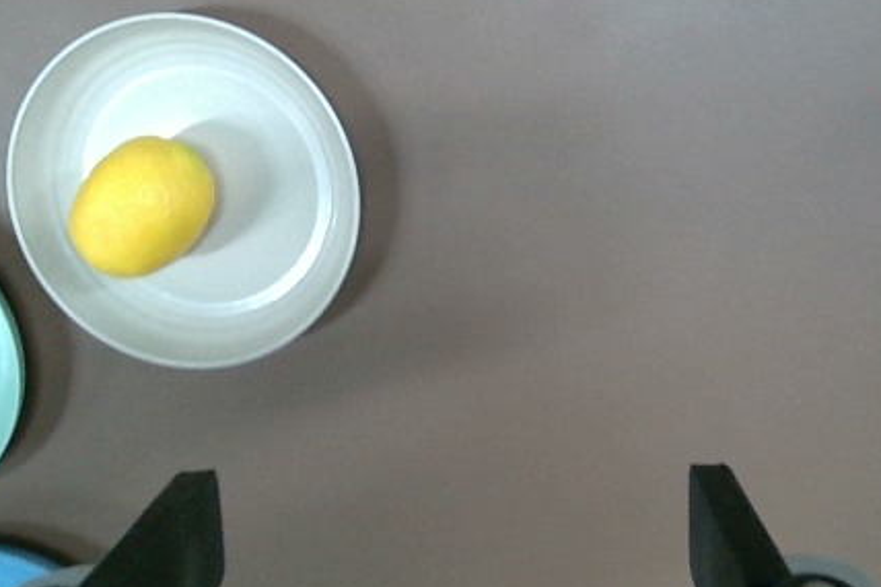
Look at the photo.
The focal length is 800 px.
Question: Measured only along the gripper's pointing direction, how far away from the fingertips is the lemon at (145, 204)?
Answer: ~242 mm.

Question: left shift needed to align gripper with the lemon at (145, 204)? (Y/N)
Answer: Y.

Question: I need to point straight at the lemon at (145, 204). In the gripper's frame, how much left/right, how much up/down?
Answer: Left: 170 mm / up: 24 mm.

